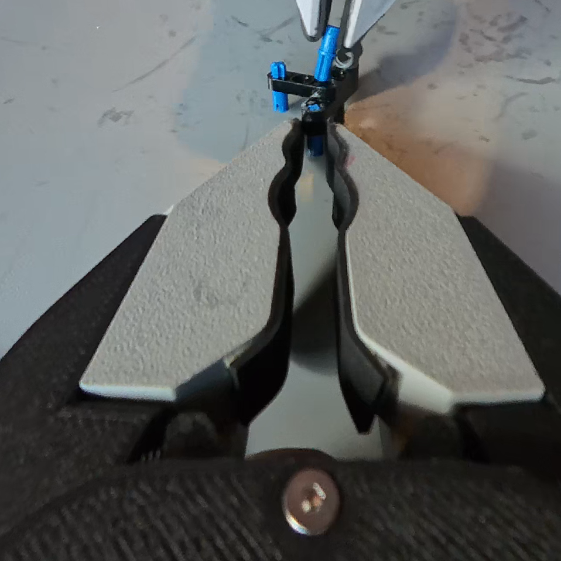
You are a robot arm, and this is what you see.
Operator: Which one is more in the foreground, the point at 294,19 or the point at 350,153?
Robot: the point at 350,153
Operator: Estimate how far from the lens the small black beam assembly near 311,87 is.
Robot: 13.1 cm
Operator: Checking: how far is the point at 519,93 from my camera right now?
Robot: 15.0 cm
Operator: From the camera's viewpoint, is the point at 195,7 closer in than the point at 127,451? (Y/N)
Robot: N
